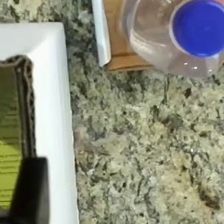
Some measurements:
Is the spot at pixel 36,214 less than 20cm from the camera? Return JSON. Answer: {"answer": true}
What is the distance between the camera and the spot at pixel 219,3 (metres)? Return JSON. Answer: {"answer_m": 0.284}
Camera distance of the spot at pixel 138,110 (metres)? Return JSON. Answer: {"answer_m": 0.480}
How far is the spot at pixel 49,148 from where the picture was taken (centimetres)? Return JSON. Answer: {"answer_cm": 28.5}
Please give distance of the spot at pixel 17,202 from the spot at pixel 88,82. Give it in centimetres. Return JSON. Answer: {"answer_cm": 34.5}
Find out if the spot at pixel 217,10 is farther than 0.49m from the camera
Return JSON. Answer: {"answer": false}
